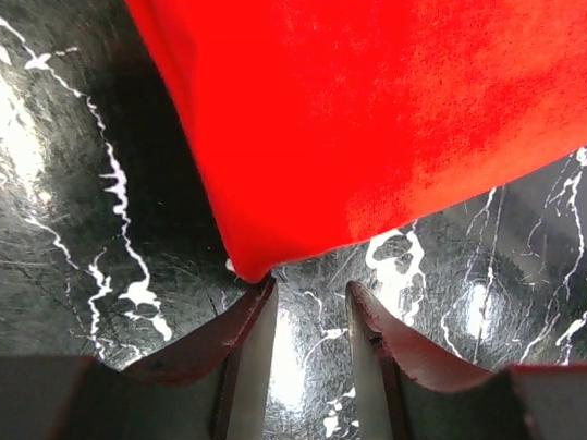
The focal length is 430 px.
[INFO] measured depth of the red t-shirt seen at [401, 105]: 11.8 cm
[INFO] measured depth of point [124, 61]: 10.7 cm
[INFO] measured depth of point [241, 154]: 11.0 cm
